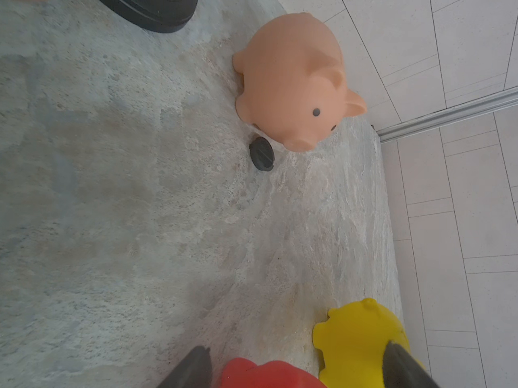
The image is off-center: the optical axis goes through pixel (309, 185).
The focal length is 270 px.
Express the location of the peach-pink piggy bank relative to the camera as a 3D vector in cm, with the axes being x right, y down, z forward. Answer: -0.3, -8.0, 23.1
